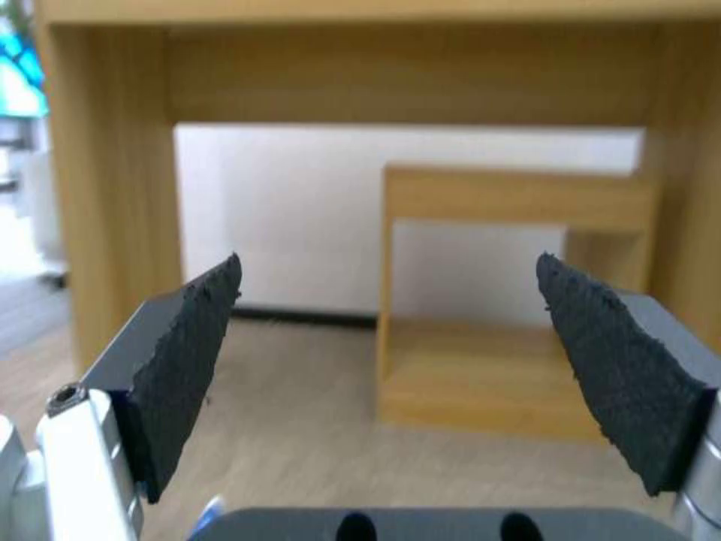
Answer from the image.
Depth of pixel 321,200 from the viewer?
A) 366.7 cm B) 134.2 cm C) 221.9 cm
B)
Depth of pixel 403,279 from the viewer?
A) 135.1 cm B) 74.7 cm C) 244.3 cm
A)
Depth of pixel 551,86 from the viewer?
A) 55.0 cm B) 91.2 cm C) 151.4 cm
B)
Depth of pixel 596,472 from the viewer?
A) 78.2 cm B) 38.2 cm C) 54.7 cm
A)
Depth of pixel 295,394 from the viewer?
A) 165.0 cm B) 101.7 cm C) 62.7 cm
B)
